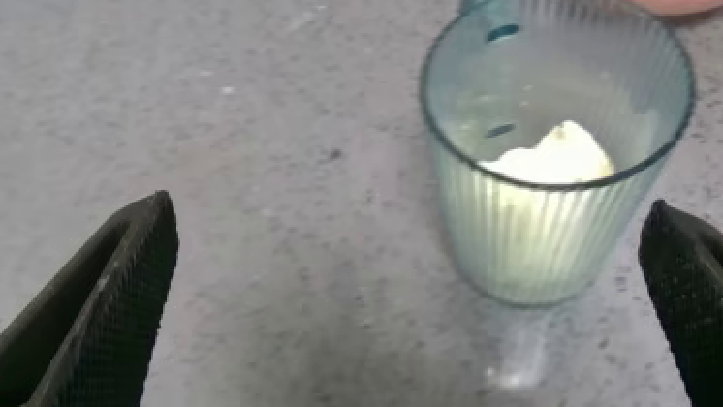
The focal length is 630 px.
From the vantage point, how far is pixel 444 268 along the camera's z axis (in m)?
0.289

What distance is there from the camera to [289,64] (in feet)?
1.224

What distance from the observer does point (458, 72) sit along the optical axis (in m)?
0.235

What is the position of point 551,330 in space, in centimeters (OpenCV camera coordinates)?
(8.1, 5.5, 26.6)

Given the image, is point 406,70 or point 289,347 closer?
point 289,347

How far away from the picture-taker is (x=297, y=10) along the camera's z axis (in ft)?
1.302

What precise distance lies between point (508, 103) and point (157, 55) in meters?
0.236

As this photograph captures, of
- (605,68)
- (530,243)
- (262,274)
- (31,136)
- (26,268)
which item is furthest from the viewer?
(31,136)

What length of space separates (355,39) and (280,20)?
0.176 feet

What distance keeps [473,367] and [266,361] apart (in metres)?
0.092

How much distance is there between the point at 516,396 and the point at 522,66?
5.24 inches

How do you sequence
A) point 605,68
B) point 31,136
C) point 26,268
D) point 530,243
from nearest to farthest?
point 530,243, point 605,68, point 26,268, point 31,136

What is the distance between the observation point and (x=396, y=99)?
1.139 feet

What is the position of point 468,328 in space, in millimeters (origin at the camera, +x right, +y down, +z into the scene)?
(47, 55, 272)

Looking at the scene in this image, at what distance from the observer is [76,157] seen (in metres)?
0.360

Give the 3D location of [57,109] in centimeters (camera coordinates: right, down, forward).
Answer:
(-18.7, -5.7, 38.4)

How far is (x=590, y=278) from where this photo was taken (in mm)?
256

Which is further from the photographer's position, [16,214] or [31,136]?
[31,136]

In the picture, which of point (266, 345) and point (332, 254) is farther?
point (332, 254)

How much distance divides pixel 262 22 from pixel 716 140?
10.34 inches

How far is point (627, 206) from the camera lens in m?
0.201

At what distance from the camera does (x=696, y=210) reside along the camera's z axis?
286 millimetres

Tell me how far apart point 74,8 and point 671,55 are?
38.3cm
